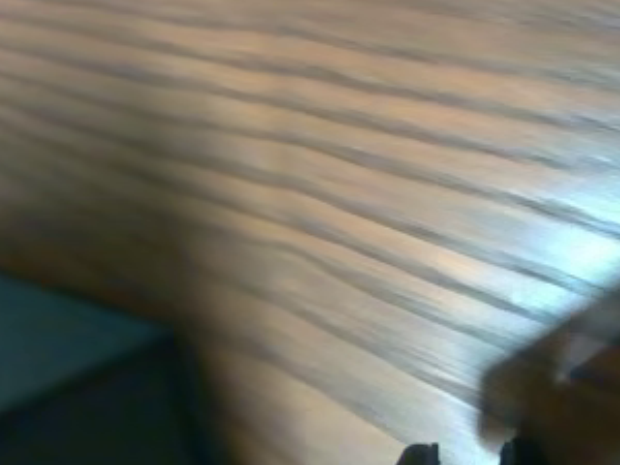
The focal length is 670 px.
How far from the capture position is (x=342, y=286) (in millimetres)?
112

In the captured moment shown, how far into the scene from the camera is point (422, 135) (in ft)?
0.29

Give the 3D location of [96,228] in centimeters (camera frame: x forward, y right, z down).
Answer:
(16.8, -4.9, -0.1)

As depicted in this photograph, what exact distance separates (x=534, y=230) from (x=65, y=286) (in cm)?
14.7

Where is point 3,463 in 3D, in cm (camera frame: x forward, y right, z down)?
(14.2, -5.9, 4.6)

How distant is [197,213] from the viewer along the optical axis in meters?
0.14

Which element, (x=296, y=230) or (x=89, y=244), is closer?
(x=296, y=230)

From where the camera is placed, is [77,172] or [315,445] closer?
[315,445]

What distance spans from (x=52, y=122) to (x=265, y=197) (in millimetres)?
71

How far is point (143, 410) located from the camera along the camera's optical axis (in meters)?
0.16

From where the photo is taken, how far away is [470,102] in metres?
0.08

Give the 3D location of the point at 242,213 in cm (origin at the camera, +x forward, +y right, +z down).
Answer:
(12.5, -1.1, -0.3)

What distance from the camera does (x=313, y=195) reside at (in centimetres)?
11.0

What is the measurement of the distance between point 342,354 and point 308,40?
5.3 cm

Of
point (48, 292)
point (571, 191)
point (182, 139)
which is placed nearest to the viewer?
point (571, 191)

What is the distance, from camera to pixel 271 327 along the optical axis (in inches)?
5.14

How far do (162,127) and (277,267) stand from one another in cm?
3.6

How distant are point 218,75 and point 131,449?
8.9cm

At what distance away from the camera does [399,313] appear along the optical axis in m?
0.10

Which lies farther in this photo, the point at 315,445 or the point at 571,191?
the point at 315,445

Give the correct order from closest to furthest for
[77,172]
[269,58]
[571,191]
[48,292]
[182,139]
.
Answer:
[571,191] < [269,58] < [182,139] < [77,172] < [48,292]

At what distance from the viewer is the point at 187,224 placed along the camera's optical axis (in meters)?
0.14
